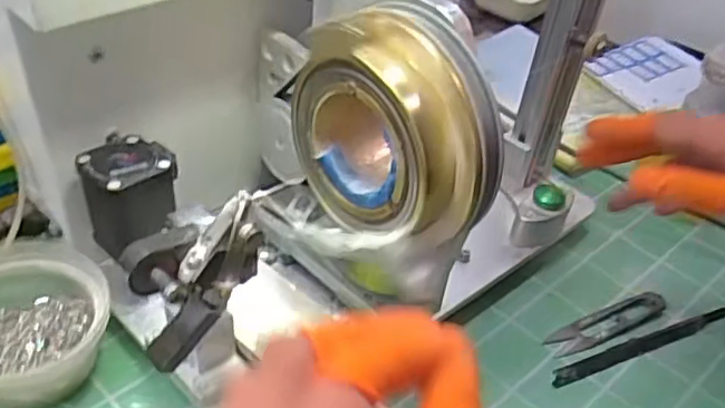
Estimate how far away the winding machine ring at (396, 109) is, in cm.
33.6
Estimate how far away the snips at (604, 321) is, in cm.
47.5
